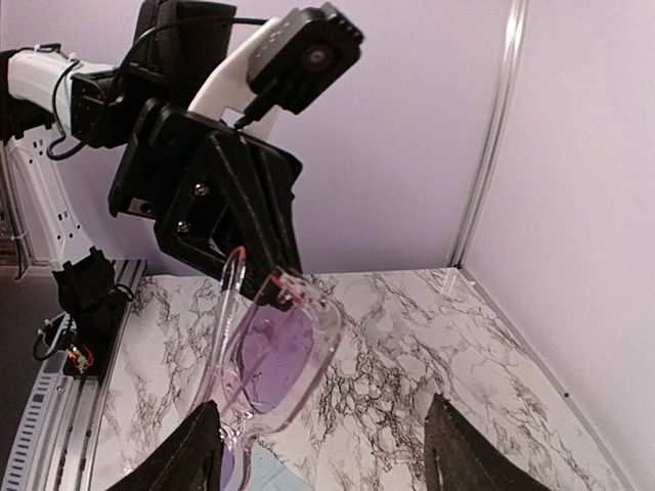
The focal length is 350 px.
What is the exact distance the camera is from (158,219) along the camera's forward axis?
0.564 feet

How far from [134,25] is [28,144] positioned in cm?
29.4

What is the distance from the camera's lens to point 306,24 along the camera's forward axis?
0.130 metres

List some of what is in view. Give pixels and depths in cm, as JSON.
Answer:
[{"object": "lilac lens", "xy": [271, 356], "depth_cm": 11.9}]

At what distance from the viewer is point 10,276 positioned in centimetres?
55.8

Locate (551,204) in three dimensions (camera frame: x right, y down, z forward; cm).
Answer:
(43.9, -7.3, 56.7)

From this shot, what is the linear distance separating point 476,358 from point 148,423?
51.8 cm

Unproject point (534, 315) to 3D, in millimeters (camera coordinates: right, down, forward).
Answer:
(426, 143, 599)

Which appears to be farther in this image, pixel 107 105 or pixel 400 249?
pixel 400 249

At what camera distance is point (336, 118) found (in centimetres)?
63.2

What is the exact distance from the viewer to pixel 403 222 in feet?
2.556

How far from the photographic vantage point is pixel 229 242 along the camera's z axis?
17.4 cm

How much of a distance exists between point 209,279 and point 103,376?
0.944ft

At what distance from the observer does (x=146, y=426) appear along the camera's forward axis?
37.3cm

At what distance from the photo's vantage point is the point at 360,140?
2.179 feet

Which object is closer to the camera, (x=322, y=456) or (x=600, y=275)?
(x=322, y=456)

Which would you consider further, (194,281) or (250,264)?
(194,281)

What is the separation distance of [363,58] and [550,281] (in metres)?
0.542
